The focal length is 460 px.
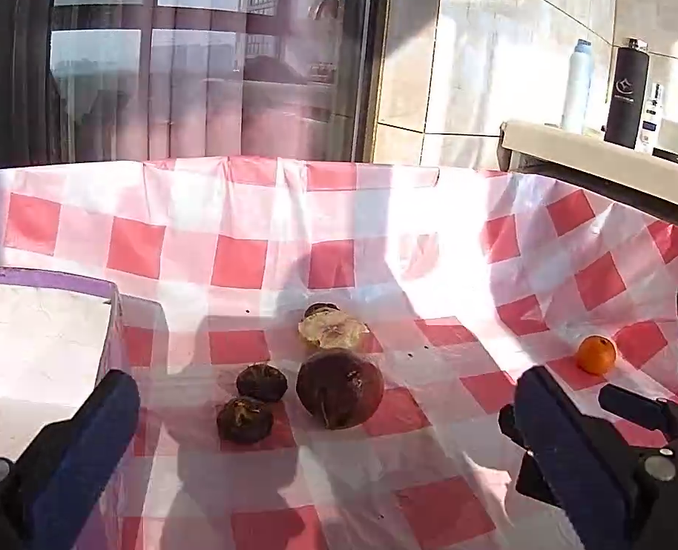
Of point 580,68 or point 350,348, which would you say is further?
point 580,68

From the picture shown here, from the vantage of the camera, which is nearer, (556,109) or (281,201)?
(281,201)

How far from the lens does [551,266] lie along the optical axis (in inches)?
21.35

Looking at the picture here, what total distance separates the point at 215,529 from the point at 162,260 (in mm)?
276

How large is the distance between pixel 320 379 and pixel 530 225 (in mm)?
390

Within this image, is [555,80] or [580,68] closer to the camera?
[580,68]

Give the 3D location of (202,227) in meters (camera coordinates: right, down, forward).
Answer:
(-0.138, -0.047, 0.447)

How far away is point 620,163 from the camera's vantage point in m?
0.603

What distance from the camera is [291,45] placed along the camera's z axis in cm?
63.7

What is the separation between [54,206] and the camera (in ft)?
1.240

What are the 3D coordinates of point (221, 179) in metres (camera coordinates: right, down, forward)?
(-0.117, -0.094, 0.439)

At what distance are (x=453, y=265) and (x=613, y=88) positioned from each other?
1.598 ft

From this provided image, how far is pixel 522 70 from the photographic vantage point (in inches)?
29.83

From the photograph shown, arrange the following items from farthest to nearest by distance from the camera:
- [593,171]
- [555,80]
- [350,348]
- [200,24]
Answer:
[555,80] > [593,171] > [200,24] > [350,348]

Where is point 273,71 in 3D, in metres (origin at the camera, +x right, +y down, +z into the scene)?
(-0.099, -0.309, 0.641)

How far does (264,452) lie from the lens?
12.78 inches

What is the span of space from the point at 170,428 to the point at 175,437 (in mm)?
12

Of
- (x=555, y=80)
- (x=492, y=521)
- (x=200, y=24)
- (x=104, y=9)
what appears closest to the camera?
(x=492, y=521)

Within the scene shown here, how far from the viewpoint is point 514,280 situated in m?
0.560

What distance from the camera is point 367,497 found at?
0.972 ft

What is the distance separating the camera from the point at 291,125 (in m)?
0.697

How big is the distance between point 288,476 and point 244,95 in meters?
0.535

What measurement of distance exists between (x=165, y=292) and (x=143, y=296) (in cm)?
2.3
